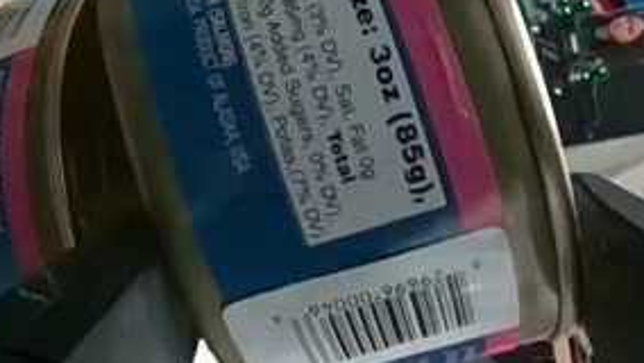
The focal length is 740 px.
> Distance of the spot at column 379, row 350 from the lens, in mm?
approx. 96 mm
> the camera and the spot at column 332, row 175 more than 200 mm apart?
no
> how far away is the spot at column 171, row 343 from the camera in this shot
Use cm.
approx. 8.7 cm
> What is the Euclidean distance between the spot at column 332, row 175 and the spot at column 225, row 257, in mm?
approx. 16 mm
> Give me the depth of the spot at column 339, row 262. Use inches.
approx. 3.4 in
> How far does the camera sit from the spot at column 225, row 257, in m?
approx. 0.087 m
